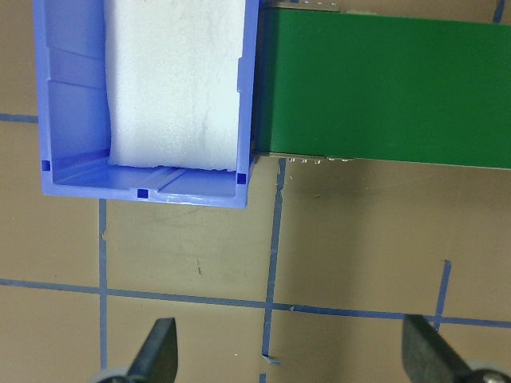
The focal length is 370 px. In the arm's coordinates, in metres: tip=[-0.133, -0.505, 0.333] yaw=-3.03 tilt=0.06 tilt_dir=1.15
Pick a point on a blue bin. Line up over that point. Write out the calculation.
Blue bin: pixel (69, 25)
Spot straight below the gripper: (275, 194)
Gap right in the image: about -0.204 m
Gap up in the image: about 0.193 m
Image right, in the arm's axes = (cos(yaw), sin(yaw)) = (cos(-3.03), sin(-3.03)) = (-0.994, -0.111)
Image up, in the arm's axes = (-sin(yaw), cos(yaw)) = (0.111, -0.994)
Move = gap right * image right + gap up * image up = -0.204 * (-0.994, -0.111) + 0.193 * (0.111, -0.994) = (0.224, -0.169) m
Target = tip + move = (-0.133, -0.505) + (0.224, -0.169) = (0.091, -0.674) m
Distance to move = sqrt(0.224^2 + (-0.169)^2) = 0.281 m
Lined up before moving (within 0.02 m)? 0.281 >= 0.02, so no
